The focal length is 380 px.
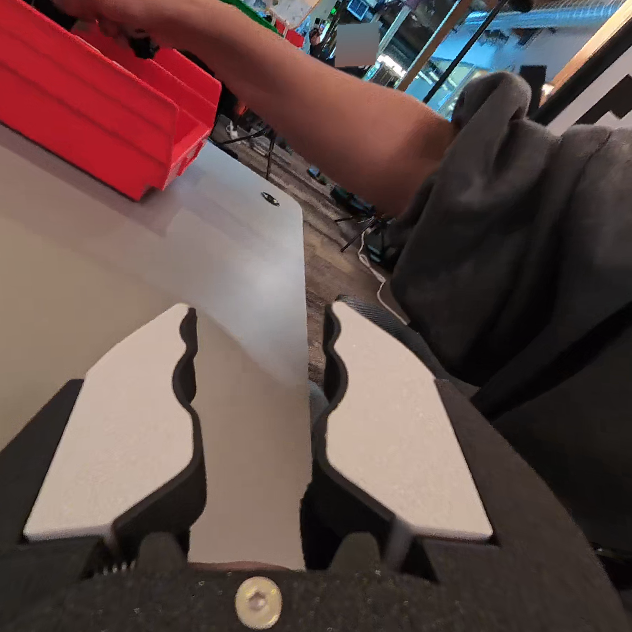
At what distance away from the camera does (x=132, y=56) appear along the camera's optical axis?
457mm

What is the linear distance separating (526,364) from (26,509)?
0.340 meters

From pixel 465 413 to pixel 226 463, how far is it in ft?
0.595

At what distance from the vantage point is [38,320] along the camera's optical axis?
21.1 centimetres

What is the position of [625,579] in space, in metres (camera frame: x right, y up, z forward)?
(0.175, -0.153, 0.241)

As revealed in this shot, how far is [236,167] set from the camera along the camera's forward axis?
631 millimetres

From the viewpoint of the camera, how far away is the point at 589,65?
1.862 feet

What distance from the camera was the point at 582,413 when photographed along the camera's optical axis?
11.57 inches

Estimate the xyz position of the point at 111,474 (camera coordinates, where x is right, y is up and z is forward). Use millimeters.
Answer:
(-37, -29, 64)

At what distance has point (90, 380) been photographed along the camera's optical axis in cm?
8.3

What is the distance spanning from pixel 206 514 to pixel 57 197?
280 millimetres

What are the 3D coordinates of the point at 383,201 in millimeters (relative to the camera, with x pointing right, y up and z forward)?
(61, 110, 395)

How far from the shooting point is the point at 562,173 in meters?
0.316

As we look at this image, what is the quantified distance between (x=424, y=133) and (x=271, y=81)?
0.464 feet

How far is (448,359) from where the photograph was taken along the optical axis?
368mm

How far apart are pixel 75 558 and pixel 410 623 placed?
0.155ft

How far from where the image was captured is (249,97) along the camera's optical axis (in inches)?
14.24
